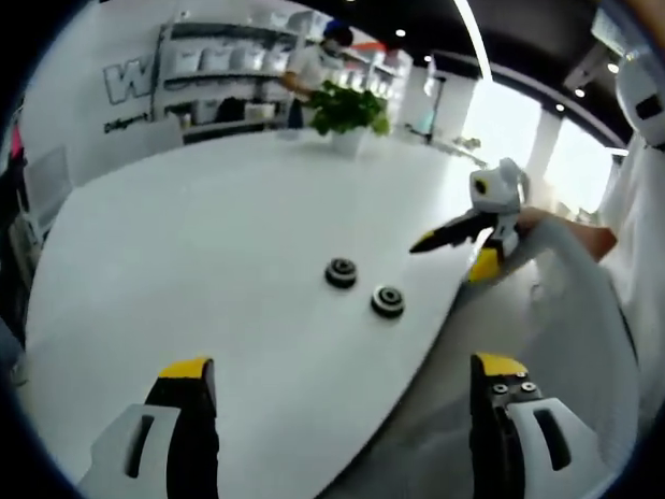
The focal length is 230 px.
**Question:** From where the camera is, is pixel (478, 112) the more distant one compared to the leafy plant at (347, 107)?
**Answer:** Yes.

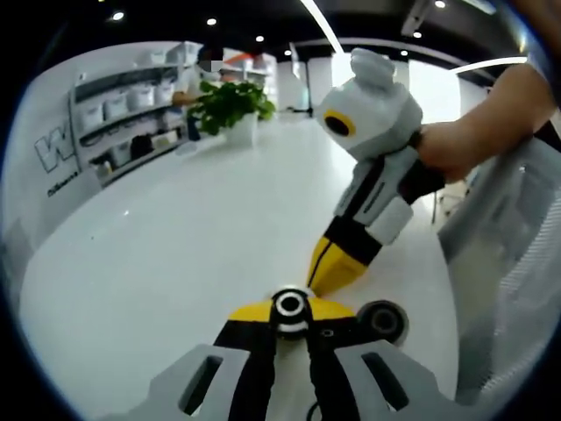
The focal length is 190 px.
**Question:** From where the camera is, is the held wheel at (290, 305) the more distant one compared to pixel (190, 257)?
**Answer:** No.

